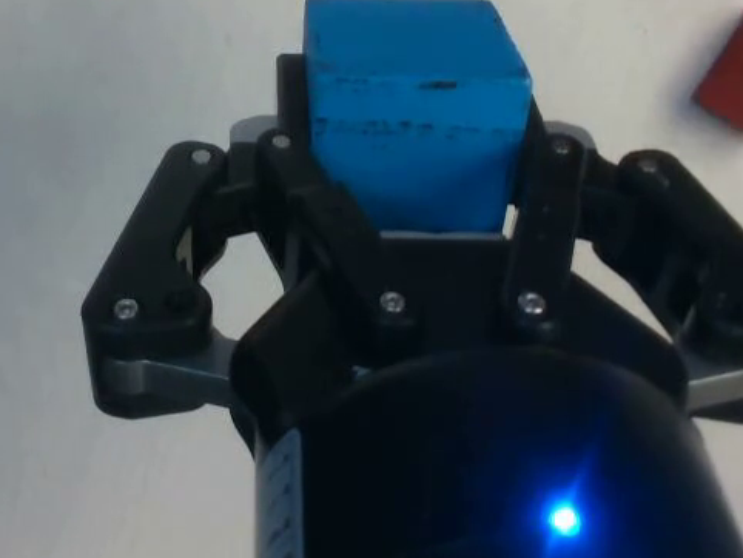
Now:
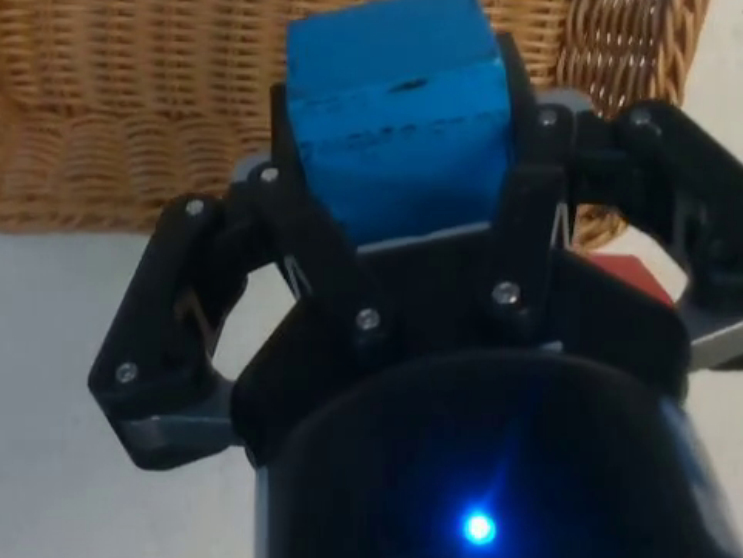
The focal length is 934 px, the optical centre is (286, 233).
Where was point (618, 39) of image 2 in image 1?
out of view
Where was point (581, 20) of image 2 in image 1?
out of view
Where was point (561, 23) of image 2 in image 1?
out of view
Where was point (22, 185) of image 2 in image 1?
out of view
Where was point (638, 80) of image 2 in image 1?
out of view
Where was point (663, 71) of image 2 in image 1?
out of view
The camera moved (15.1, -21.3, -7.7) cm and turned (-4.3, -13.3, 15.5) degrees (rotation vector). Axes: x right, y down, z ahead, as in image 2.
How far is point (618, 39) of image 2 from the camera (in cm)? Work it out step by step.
Match in image 1: out of view, so can't triangulate
Depth ≈ 37.2 cm
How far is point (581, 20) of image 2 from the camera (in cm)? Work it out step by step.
Match in image 1: out of view, so can't triangulate
Depth ≈ 38.5 cm
